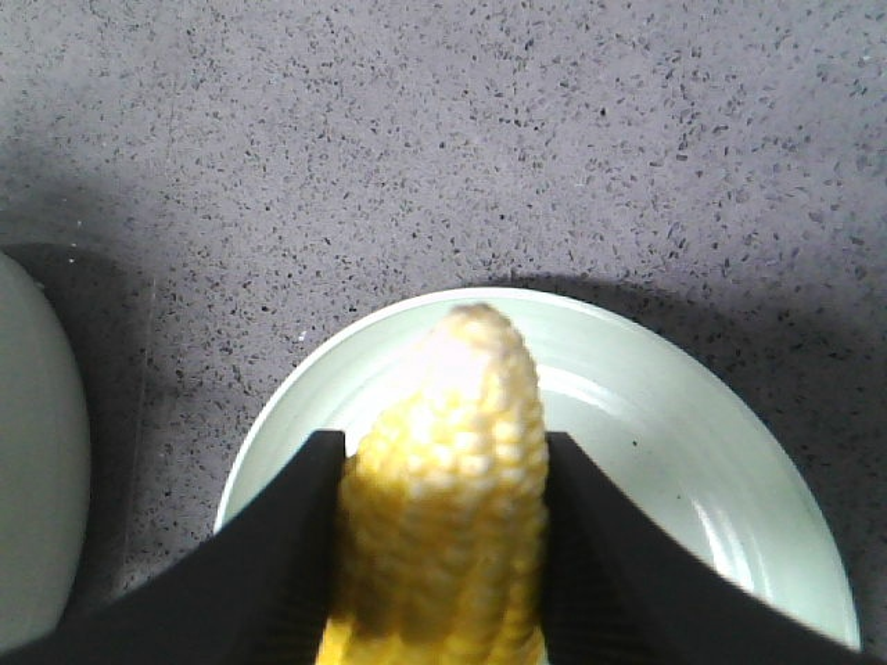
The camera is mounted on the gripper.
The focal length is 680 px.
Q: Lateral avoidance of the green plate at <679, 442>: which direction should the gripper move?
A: left
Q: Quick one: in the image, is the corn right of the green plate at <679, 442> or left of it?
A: left
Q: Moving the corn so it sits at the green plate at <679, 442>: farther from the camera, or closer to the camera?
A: farther
